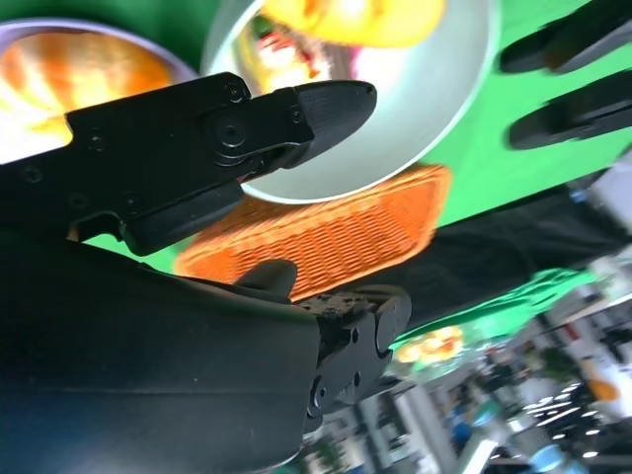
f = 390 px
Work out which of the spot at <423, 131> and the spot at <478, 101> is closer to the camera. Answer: the spot at <423, 131>
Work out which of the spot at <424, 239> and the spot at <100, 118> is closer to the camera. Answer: the spot at <100, 118>
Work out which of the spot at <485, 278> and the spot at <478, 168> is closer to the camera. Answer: the spot at <478, 168>
